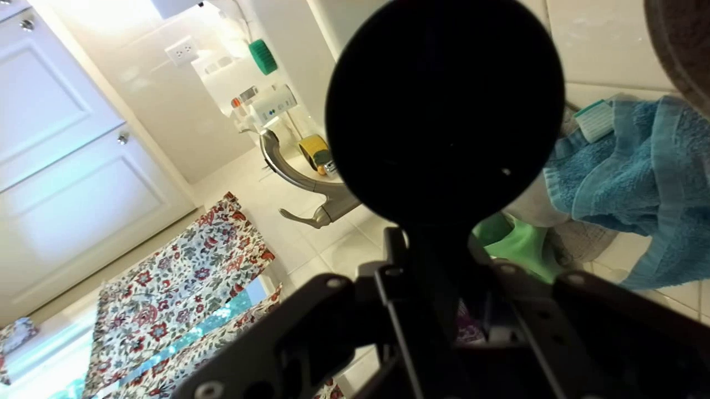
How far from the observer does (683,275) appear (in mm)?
340

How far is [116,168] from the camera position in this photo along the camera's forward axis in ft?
5.824

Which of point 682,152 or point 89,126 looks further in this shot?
point 89,126

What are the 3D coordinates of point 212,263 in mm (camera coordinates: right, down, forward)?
(-419, 174, 1166)

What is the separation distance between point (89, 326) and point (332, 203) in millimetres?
1181

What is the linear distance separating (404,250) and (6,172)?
207.3cm

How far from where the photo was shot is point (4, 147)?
1593 mm

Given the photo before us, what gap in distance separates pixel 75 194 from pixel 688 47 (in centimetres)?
209.3

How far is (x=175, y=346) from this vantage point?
99.2 cm

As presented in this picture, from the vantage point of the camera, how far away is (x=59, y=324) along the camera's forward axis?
5.531 feet

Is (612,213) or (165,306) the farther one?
(165,306)

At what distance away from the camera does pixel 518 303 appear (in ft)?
0.332

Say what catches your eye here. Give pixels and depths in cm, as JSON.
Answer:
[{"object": "floral curtain", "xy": [161, 305], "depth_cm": 113.9}, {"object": "faucet", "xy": [297, 178], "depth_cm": 99.2}]

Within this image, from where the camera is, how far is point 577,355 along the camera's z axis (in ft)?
0.271

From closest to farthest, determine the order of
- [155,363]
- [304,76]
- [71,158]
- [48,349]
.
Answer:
[155,363] < [304,76] < [48,349] < [71,158]

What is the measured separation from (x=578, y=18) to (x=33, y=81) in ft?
6.113

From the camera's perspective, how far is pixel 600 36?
0.985 ft

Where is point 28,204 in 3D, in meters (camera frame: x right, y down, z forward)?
(-1.396, 0.008, 1.722)
